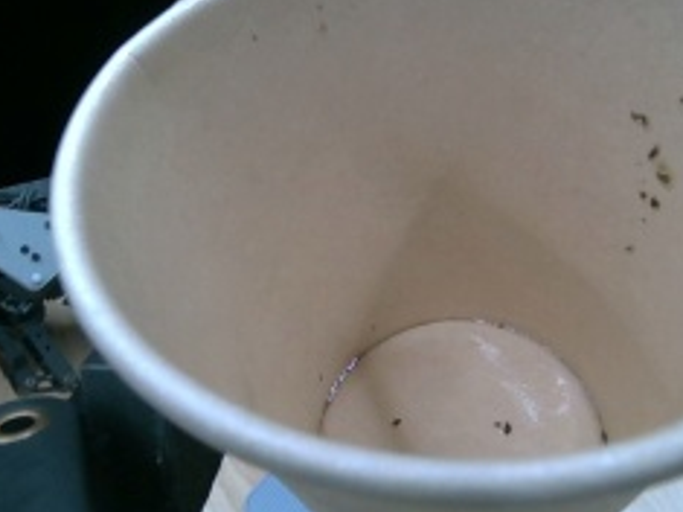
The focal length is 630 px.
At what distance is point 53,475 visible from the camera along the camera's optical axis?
0.199 feet

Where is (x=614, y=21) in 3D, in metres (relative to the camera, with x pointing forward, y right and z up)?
(0.082, 0.037, 0.032)

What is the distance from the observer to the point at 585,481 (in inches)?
1.57

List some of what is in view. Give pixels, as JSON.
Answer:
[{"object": "cup", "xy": [469, 251]}]

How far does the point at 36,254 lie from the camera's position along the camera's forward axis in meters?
0.38

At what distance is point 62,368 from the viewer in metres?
0.41

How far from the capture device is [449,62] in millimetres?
95

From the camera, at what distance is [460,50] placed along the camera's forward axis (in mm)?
94

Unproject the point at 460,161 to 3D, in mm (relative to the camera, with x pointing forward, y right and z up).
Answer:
(113, 22, 17)

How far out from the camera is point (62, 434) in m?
0.07

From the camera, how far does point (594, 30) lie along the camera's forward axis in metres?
0.08
